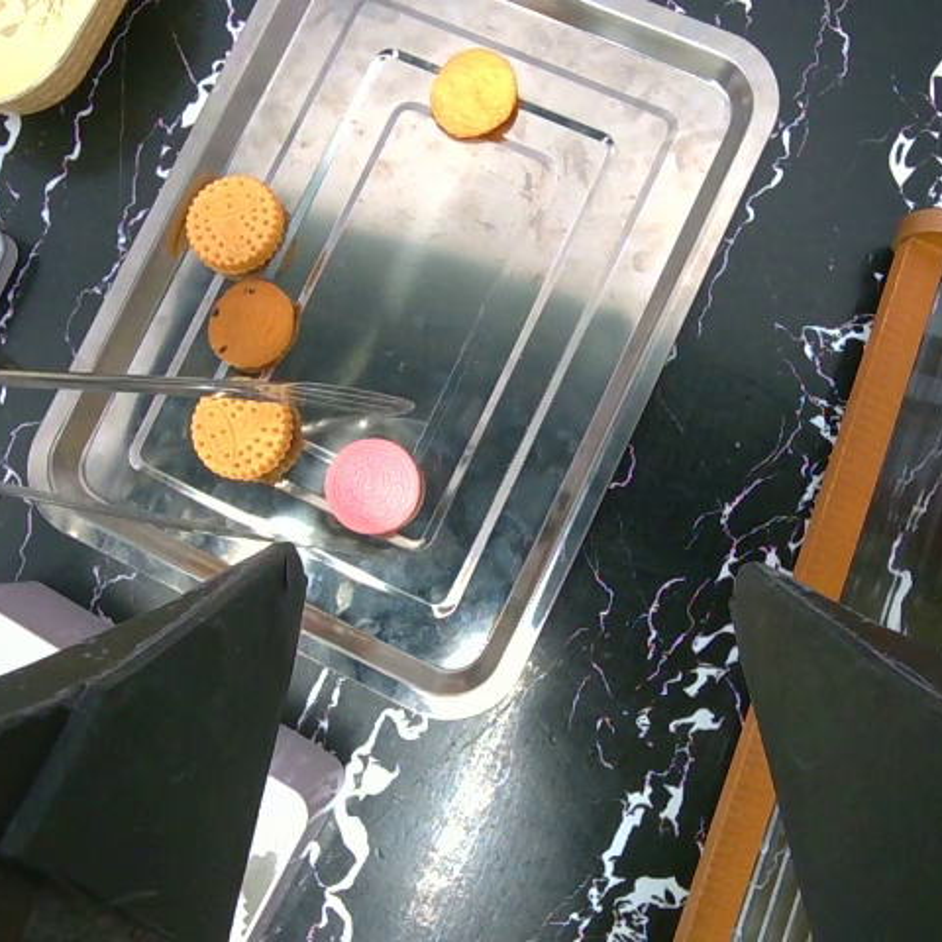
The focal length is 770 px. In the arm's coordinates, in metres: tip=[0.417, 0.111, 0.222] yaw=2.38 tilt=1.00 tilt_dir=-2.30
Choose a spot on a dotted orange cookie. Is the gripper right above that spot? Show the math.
Dotted orange cookie: pixel (232, 224)
Spot straight below the gripper: (541, 579)
Gap right in the image: about -0.146 m
Gap up in the image: about 0.170 m
Image right, in the arm's axes = (cos(yaw), sin(yaw)) = (cos(2.38), sin(2.38)) = (-0.724, 0.690)
Image up, in the arm's axes = (-sin(yaw), cos(yaw)) = (-0.690, -0.724)
Move = gap right * image right + gap up * image up = -0.146 * (-0.724, 0.690) + 0.170 * (-0.690, -0.724) = (-0.012, -0.224) m
New position = tip + move = (0.417, 0.111) + (-0.012, -0.224) = (0.405, -0.113) m
Length of the move = sqrt((-0.012)^2 + (-0.224)^2) = 0.224 m
Lined up (within 0.02 m)? 0.224 >= 0.02, so no
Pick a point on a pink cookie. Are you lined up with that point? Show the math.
Pink cookie: pixel (373, 485)
Spot straight below the gripper: (541, 579)
Gap right in the image: about -0.077 m
Gap up in the image: about 0.044 m
Image right, in the arm's axes = (cos(yaw), sin(yaw)) = (cos(2.38), sin(2.38)) = (-0.724, 0.690)
Image up, in the arm's axes = (-sin(yaw), cos(yaw)) = (-0.690, -0.724)
Move = gap right * image right + gap up * image up = -0.077 * (-0.724, 0.690) + 0.044 * (-0.690, -0.724) = (0.025, -0.085) m
New position = tip + move = (0.417, 0.111) + (0.025, -0.085) = (0.442, 0.026) m
Length of the move = sqrt(0.025^2 + (-0.085)^2) = 0.089 m
Lined up (within 0.02 m)? 0.089 >= 0.02, so no
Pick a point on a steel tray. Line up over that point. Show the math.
Steel tray: pixel (503, 283)
Spot straight below the gripper: (541, 579)
Gap right in the image: about -0.017 m
Gap up in the image: about 0.141 m
Image right, in the arm's axes = (cos(yaw), sin(yaw)) = (cos(2.38), sin(2.38)) = (-0.724, 0.690)
Image up, in the arm's axes = (-sin(yaw), cos(yaw)) = (-0.690, -0.724)
Move = gap right * image right + gap up * image up = -0.017 * (-0.724, 0.690) + 0.141 * (-0.690, -0.724) = (-0.085, -0.114) m
New position = tip + move = (0.417, 0.111) + (-0.085, -0.114) = (0.332, -0.003) m
Length of the move = sqrt((-0.085)^2 + (-0.114)^2) = 0.142 m
Lined up already (within 0.02 m)? 0.142 >= 0.02, so no
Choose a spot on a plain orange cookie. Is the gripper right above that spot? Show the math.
Plain orange cookie: pixel (256, 314)
Spot straight below the gripper: (541, 579)
Gap right in the image: about -0.135 m
Gap up in the image: about 0.127 m
Image right, in the arm's axes = (cos(yaw), sin(yaw)) = (cos(2.38), sin(2.38)) = (-0.724, 0.690)
Image up, in the arm's axes = (-sin(yaw), cos(yaw)) = (-0.690, -0.724)
Move = gap right * image right + gap up * image up = -0.135 * (-0.724, 0.690) + 0.127 * (-0.690, -0.724) = (0.010, -0.185) m
New position = tip + move = (0.417, 0.111) + (0.010, -0.185) = (0.427, -0.074) m
Length of the move = sqrt(0.010^2 + (-0.185)^2) = 0.185 m
Lined up (within 0.02 m)? 0.185 >= 0.02, so no
